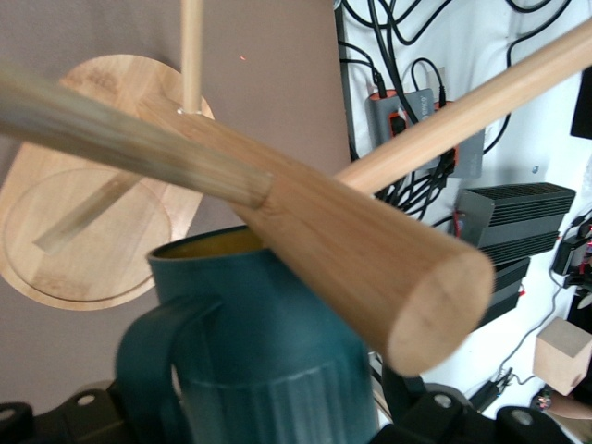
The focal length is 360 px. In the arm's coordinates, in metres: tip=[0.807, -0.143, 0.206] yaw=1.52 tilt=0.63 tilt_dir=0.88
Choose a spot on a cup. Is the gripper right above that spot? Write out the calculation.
Cup: pixel (278, 362)
Going straight down, the gripper lands at: (174, 214)
Offset right in the picture ≈ -0.018 m (as if seen from straight overhead; perspective puts the point's pixel right of the landing spot)
Offset up in the picture ≈ 0.048 m (as if seen from straight overhead; perspective puts the point's pixel below the landing spot)
Picture right, in the arm's axes = (cos(yaw), sin(yaw)) = (cos(1.52), sin(1.52)) = (0.051, 0.999)
Picture up, in the arm's axes = (-sin(yaw), cos(yaw)) = (-0.999, 0.051)
Move = offset right * picture right + offset up * picture up = -0.018 * (0.051, 0.999) + 0.048 * (-0.999, 0.051) = (-0.049, -0.016) m
New position = tip + move = (0.807, -0.143) + (-0.049, -0.016) = (0.758, -0.159) m
Distance to move = sqrt((-0.049)^2 + (-0.016)^2) = 0.052 m
Lined up (within 0.02 m)? 0.052 >= 0.02, so no
